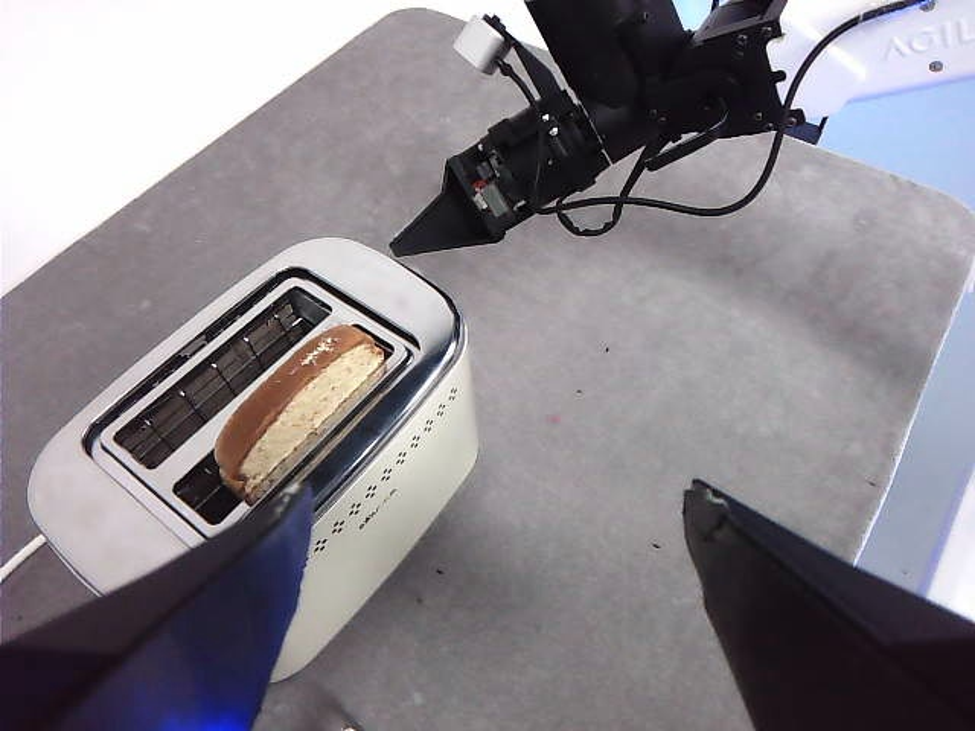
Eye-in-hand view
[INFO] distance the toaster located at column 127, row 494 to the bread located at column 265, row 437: 97 mm
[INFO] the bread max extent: 102 mm
